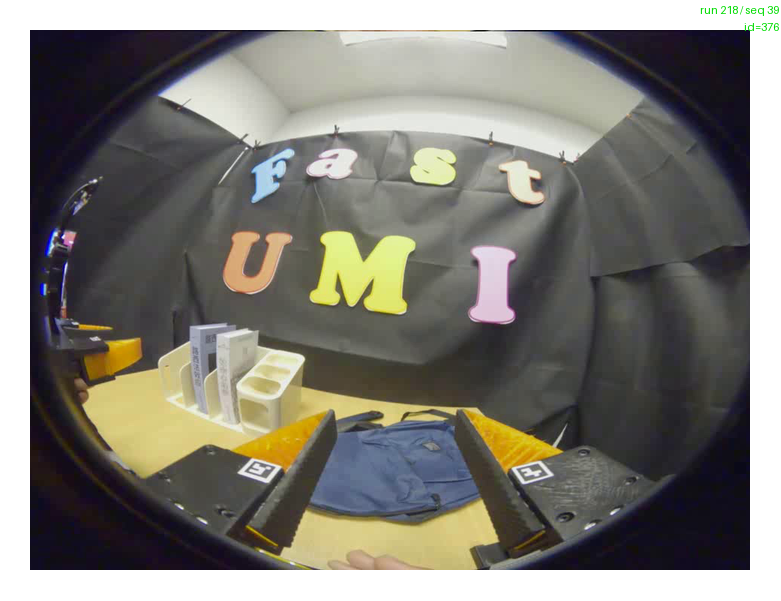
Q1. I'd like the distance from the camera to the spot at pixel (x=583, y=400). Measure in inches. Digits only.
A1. 23.5

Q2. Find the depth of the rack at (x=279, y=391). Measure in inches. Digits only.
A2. 16.5

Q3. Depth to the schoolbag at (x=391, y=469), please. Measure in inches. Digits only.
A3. 12.5

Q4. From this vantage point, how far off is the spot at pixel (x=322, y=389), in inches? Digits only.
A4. 32.2

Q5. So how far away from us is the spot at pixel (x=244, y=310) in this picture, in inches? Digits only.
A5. 34.8

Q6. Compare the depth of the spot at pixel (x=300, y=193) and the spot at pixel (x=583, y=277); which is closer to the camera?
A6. spot at pixel (x=583, y=277)

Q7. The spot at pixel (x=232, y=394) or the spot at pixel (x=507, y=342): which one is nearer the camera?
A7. spot at pixel (x=232, y=394)

